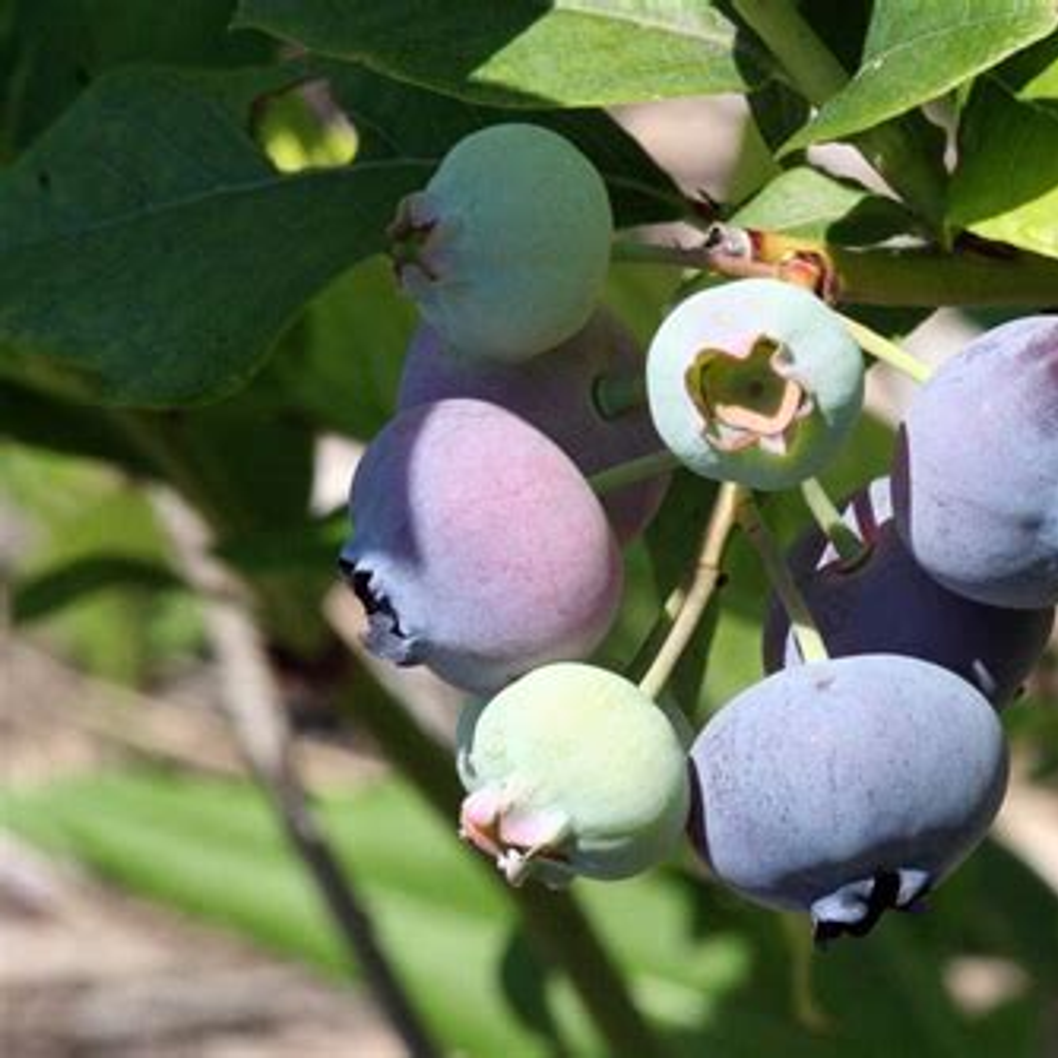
### Looking at this photo, what's the depth of point (x=454, y=483) in cm?
~22.3 cm

### In this picture, how far from the camera is the unripe green blueberry seen at (x=505, y=242) in cm?
~22.3 cm

### what is distance between the ripe blue blueberry seen at (x=847, y=787) and the blueberry calyx crown seen at (x=749, y=397)
I need it in cm.
~1.9 cm

### What's the depth of the ripe blue blueberry seen at (x=847, y=787) in this frame in cm?
~21.8 cm

### Estimate the camera's range to the blueberry calyx crown seen at (x=749, y=397). I need it in cm.
~21.8 cm

### How far off is point (x=1021, y=540) from whoever took this picture in cm?
~21.9 cm

### Is point (x=36, y=296) less than 20 cm out from the lens? True or false?
false

### what depth is point (x=521, y=213) at
I need it in cm.
~22.4 cm

